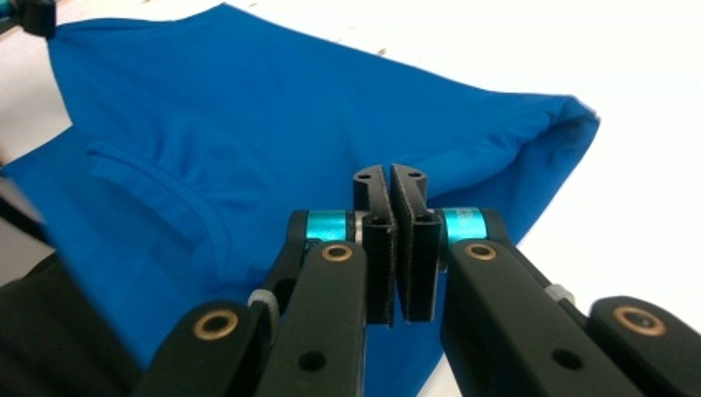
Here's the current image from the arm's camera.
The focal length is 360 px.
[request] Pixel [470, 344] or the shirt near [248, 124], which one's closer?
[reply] pixel [470, 344]
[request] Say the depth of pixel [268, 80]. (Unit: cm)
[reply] 27.6 centimeters
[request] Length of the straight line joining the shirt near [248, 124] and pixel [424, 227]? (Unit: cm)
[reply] 19.8 centimeters
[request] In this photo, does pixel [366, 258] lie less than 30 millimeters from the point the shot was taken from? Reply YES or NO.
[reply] NO
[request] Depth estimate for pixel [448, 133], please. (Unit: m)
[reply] 0.215 meters
